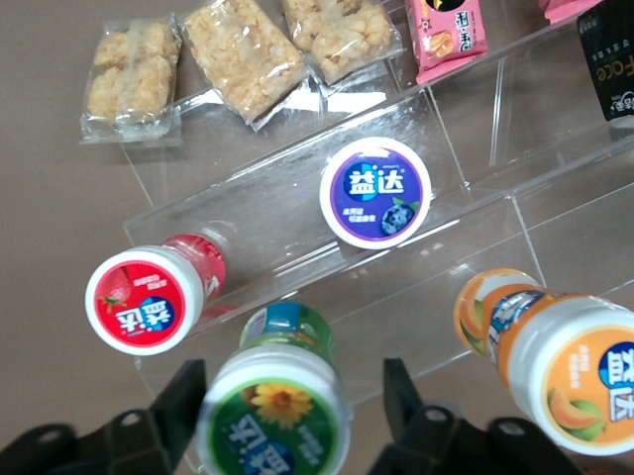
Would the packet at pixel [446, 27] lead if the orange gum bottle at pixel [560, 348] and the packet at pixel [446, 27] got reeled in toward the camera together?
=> no
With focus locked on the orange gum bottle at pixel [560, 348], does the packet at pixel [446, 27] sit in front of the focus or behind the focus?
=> behind the focus
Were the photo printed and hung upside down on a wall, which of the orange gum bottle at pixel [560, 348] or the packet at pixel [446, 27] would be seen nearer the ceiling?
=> the orange gum bottle
